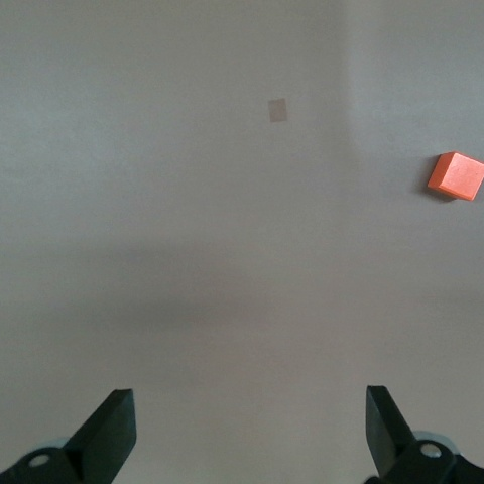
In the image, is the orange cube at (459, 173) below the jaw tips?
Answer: no
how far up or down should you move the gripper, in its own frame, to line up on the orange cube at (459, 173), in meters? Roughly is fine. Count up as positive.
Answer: 0.13
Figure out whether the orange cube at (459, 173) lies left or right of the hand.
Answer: right
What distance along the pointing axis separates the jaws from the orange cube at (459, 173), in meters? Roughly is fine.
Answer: 0.35
